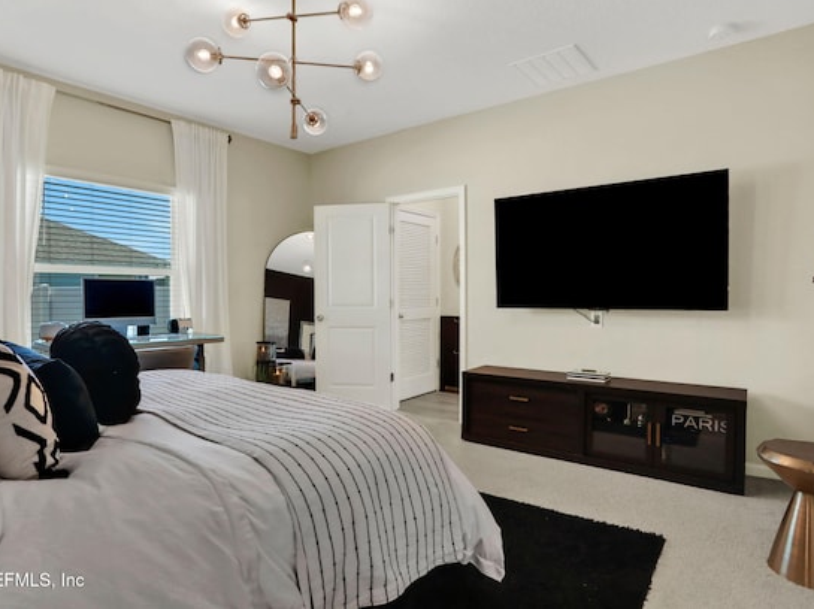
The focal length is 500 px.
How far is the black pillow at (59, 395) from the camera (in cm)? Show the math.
Endpoints: (30, 347), (86, 450)
Actual span ≈ 33.4 cm
Apparent span = sqrt((86 - 30)^2 + (450 - 347)^2) = 117 px
Depth = focal length * actual span / apparent span = 500 * 33.4 / 117 = 142.7 cm
